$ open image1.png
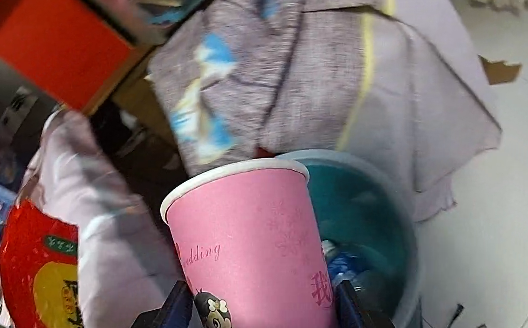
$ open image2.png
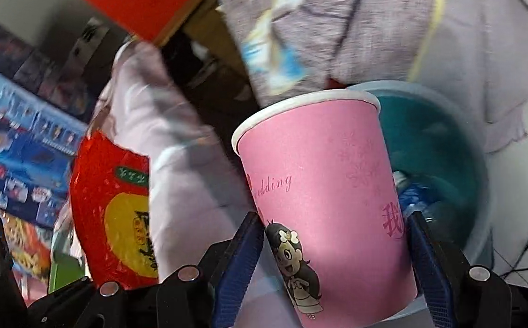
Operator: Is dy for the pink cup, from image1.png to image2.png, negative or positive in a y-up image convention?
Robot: positive
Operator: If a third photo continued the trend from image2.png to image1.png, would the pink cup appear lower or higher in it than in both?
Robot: lower
